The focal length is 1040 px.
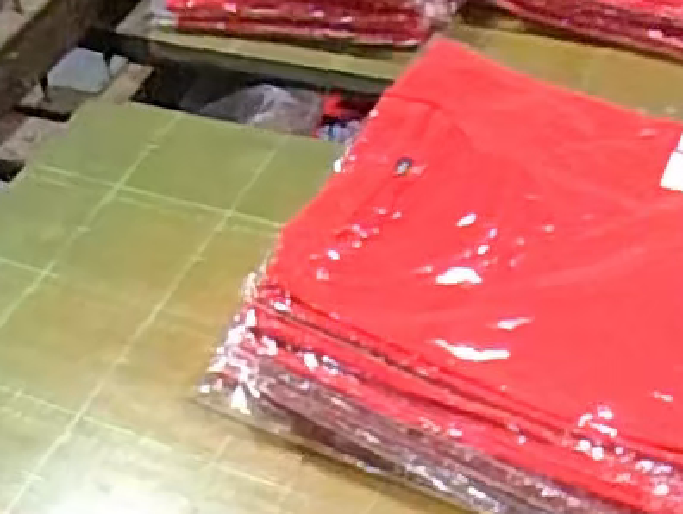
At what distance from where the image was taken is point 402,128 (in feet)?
2.18

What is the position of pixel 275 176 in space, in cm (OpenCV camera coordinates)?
(-5.1, -6.0, 80.3)

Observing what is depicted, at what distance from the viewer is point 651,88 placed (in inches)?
33.54

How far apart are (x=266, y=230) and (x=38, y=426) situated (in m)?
0.22

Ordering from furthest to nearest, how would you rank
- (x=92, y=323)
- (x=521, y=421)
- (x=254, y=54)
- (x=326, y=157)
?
(x=254, y=54)
(x=326, y=157)
(x=92, y=323)
(x=521, y=421)

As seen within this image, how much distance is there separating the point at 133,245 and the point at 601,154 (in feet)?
1.10

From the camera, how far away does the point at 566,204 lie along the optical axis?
2.074 ft

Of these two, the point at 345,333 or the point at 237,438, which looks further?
the point at 237,438

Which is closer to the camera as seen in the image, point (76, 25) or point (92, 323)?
point (92, 323)

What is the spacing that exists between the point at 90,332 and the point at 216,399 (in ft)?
0.38

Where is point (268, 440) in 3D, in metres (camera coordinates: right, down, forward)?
(-0.045, 0.112, 0.625)

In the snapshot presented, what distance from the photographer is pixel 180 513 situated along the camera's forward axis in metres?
0.60

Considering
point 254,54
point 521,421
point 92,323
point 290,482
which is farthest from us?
point 254,54

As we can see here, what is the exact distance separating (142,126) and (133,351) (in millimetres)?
230

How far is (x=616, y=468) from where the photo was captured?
51.5 centimetres

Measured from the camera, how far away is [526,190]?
0.64 metres

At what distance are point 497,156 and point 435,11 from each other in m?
0.28

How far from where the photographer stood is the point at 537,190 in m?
0.64

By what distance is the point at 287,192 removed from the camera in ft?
2.60

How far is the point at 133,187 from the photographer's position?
809 millimetres

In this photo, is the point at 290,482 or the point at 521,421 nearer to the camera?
the point at 521,421

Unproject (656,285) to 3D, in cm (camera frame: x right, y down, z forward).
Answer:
(17.8, 1.7, 60.4)

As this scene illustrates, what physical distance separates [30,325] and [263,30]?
1.154 ft
